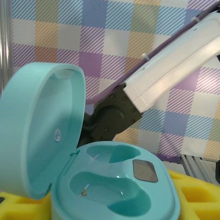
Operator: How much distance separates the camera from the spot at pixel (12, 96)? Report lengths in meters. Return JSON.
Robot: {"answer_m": 0.056}
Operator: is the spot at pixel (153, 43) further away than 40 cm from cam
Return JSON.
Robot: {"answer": true}
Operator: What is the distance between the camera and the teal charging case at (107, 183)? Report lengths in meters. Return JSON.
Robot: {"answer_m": 0.072}
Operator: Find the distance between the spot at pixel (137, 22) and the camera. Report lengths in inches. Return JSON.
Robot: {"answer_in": 24.3}
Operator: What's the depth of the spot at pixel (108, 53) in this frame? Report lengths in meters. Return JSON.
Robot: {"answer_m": 0.657}
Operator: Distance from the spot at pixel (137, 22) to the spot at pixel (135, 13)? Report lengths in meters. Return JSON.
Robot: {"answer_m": 0.030}
